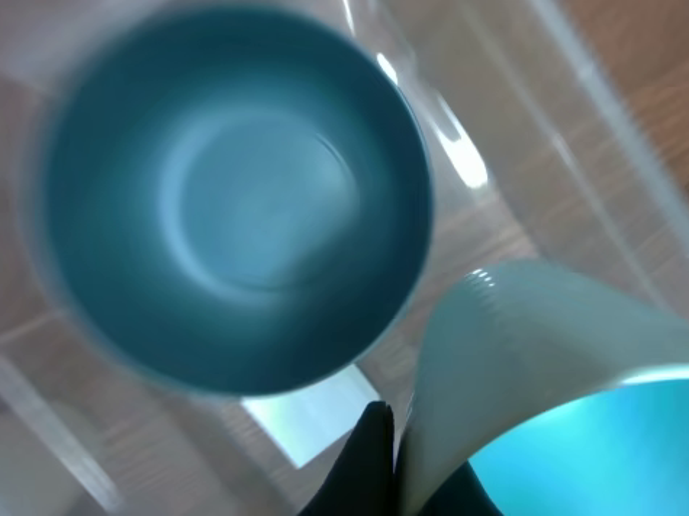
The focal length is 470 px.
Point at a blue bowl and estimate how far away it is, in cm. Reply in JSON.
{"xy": [234, 189], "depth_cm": 25.9}
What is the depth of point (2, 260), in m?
0.286
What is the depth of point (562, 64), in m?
0.298
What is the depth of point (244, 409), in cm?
30.1
